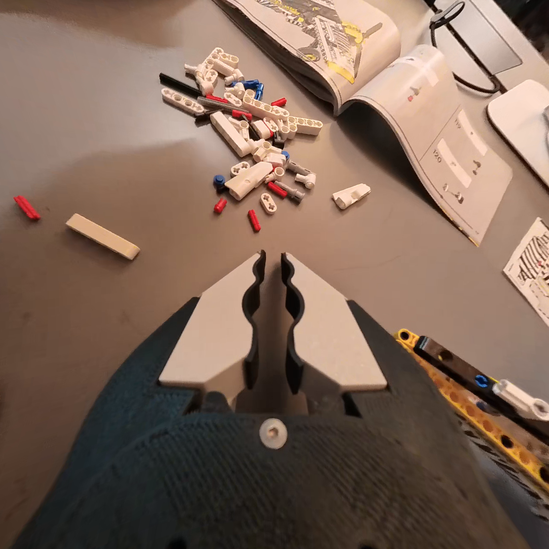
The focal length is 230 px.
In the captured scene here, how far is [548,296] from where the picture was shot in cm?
21.7

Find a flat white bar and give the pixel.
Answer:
(102, 236)

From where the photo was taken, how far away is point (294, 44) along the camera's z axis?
20.0 cm

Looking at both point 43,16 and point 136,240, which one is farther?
point 43,16

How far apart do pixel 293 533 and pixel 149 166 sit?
0.184 m

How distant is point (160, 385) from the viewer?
0.208 feet

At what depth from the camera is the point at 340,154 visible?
7.89 inches

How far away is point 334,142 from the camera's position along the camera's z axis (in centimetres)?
20.2

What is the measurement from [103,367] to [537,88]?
1.922 ft

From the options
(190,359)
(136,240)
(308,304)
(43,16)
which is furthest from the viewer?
(43,16)

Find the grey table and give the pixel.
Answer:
(89, 133)

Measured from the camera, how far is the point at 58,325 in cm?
11.8

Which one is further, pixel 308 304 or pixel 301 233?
pixel 301 233

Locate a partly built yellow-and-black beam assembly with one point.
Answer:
[463,395]

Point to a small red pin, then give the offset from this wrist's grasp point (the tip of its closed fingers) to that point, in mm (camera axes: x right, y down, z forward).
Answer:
(27, 207), offset (-134, -22, -28)

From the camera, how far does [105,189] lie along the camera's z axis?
14.2cm

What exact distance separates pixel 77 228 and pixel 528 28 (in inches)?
153.14

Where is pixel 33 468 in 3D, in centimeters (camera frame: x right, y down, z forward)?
(-10.7, 8.6, 10.2)

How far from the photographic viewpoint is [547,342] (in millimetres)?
200

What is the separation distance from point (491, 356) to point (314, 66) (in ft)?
0.909

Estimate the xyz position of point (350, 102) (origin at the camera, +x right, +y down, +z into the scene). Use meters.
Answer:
(0.066, -0.148, 0.199)
